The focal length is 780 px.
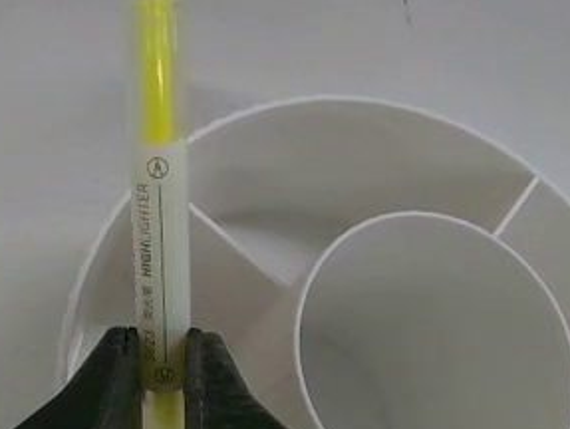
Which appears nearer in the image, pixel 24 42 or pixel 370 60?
pixel 24 42

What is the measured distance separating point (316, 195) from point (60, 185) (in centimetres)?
9.9

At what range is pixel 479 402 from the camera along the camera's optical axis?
7.54 inches

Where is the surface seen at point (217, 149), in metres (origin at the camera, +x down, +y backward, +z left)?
(-0.016, -0.198, 0.018)

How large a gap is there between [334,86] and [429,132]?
117 millimetres

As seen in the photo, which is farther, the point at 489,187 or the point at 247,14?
the point at 247,14

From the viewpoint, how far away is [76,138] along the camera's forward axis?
28.1 centimetres

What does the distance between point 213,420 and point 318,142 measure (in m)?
0.125

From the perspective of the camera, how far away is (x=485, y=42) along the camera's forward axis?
1.165ft

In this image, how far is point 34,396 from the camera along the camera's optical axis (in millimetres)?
240

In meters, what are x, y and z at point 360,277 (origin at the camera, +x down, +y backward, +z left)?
(0.015, -0.192, -0.018)

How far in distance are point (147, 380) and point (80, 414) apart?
39mm

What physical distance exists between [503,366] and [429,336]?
3.1 centimetres

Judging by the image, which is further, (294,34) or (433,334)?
(294,34)

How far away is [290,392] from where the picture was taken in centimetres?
14.6

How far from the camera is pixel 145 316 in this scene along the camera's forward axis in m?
0.132

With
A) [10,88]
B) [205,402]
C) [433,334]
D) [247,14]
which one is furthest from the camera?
[247,14]

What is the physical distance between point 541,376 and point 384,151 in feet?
0.236

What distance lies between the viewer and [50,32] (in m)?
0.295

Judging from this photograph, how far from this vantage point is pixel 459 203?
212mm

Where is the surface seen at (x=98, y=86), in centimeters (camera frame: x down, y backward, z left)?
(-4.8, -29.2, 7.1)

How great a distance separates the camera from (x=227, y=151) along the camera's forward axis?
20.2 centimetres

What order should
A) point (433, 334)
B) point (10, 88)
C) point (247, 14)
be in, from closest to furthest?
1. point (433, 334)
2. point (10, 88)
3. point (247, 14)
